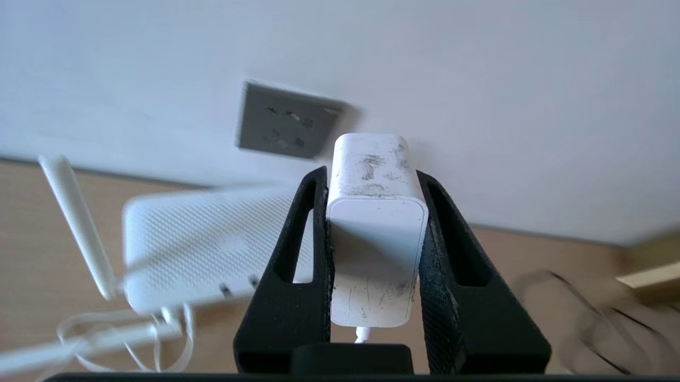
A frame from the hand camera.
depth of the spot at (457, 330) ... 68 mm
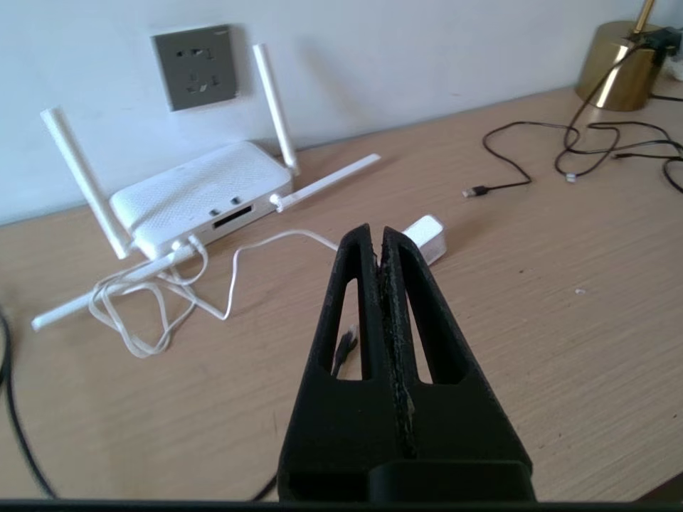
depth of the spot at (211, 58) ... 572 mm
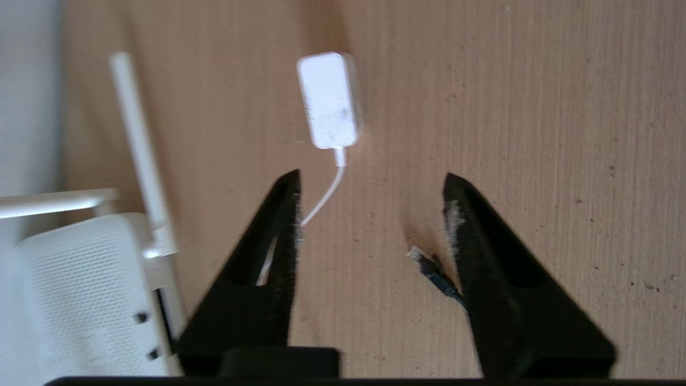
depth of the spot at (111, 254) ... 298 mm
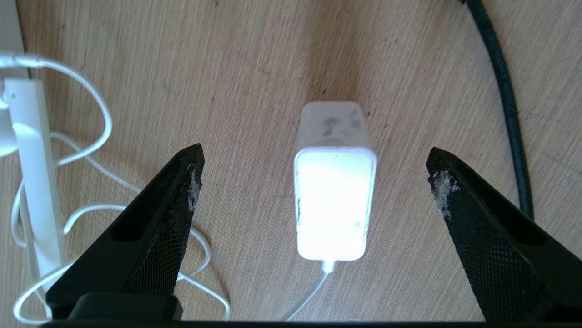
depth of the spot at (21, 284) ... 224 mm
